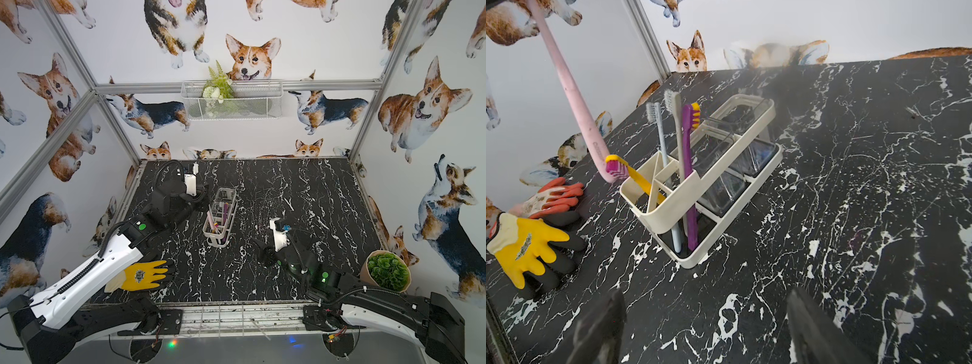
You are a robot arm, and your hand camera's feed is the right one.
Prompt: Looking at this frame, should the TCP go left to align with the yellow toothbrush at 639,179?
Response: Yes

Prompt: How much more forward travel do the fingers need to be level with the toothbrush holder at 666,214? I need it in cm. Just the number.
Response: 14.6

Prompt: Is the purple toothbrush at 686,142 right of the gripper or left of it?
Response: left

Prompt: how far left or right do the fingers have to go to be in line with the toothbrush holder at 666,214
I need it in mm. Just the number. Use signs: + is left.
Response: 44

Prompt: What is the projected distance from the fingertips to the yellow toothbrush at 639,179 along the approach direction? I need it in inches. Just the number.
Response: 6.6

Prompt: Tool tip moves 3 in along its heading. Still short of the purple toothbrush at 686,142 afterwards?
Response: Yes

